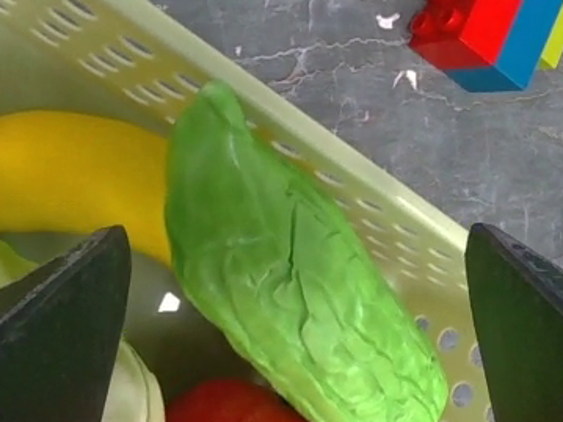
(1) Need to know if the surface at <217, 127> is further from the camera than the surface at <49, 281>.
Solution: Yes.
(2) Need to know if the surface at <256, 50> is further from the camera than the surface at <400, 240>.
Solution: Yes.
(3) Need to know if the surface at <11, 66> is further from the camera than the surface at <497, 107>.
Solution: No.
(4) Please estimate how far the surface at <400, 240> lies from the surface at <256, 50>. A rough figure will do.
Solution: 9 centimeters.
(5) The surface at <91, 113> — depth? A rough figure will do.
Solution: 21 centimeters.
